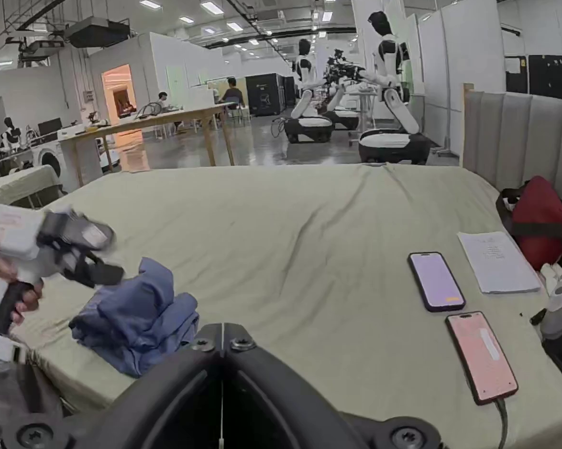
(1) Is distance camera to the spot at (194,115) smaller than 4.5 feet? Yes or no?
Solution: No
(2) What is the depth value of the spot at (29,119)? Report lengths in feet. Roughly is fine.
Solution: 15 feet
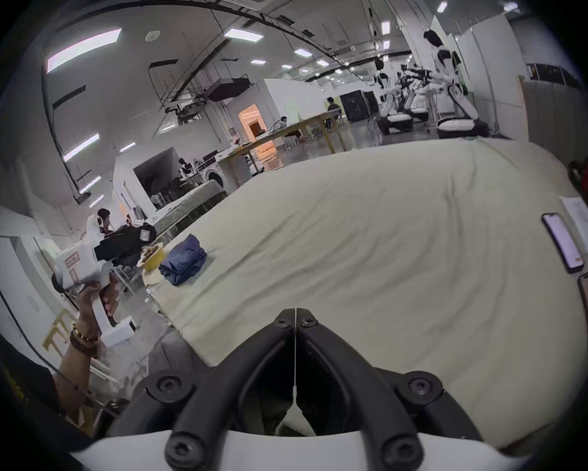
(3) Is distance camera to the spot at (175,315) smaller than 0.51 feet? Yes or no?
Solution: No
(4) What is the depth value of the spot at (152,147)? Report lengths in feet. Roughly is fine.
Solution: 16 feet
